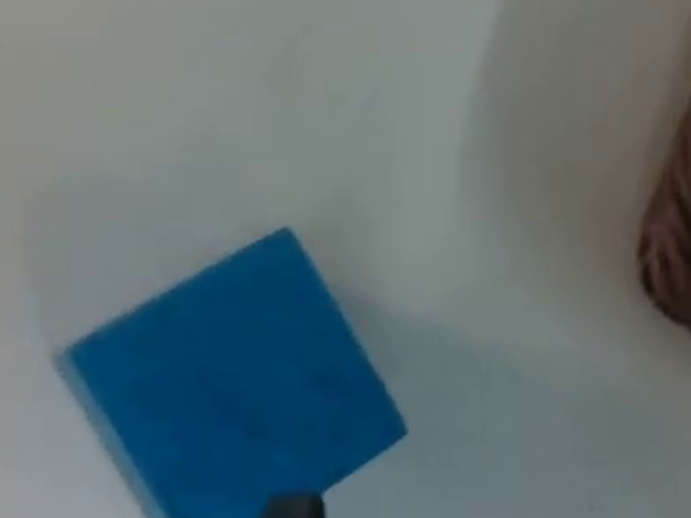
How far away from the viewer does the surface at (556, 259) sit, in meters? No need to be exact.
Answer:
0.28 meters
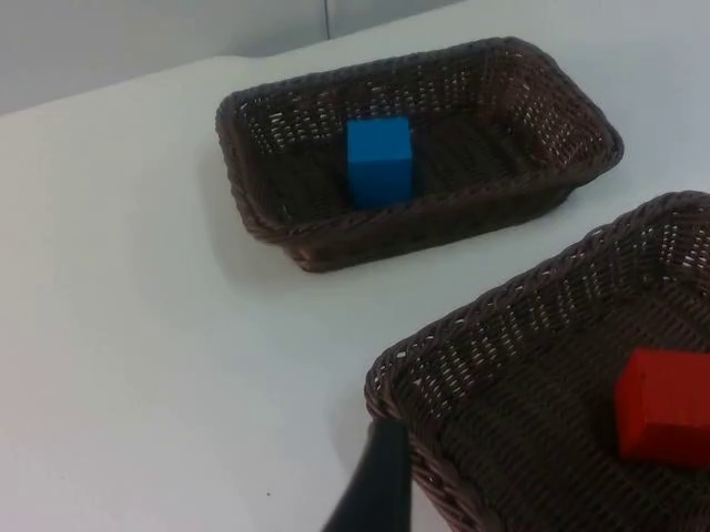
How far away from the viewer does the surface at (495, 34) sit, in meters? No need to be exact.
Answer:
0.76 meters
